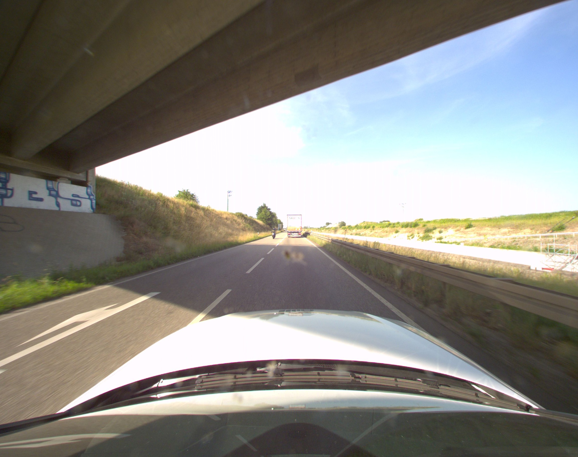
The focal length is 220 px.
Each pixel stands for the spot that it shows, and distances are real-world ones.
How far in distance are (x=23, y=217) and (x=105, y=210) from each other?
495cm

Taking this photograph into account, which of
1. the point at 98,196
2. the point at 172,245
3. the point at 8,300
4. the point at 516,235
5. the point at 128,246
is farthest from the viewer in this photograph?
the point at 516,235

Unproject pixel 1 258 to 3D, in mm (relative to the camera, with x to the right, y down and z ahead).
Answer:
(-9547, 1017, 7083)

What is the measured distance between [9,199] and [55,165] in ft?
10.1

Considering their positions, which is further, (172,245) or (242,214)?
(242,214)

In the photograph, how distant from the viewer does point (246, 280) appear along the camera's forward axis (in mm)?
6522

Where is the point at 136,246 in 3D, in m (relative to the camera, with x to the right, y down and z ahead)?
(-9.26, 1.13, 12.76)

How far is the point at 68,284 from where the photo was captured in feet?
18.6

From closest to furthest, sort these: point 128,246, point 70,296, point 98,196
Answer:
point 70,296 → point 128,246 → point 98,196

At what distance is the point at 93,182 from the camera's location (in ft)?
49.8

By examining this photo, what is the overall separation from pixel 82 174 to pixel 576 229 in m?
71.7

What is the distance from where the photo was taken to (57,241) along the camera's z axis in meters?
9.25

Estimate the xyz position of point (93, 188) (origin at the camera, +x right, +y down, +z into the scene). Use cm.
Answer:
(-1396, -267, 1515)

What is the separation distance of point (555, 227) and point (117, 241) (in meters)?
69.1

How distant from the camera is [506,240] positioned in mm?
43043

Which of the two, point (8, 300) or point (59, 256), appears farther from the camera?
point (59, 256)

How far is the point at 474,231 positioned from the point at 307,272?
239ft

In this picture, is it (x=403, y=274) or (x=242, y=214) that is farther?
(x=242, y=214)

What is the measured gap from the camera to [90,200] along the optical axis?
49.1 ft

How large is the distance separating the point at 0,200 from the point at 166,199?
52.9ft

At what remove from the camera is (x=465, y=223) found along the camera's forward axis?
68.0m

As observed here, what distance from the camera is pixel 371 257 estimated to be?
855cm

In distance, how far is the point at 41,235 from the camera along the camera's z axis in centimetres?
898
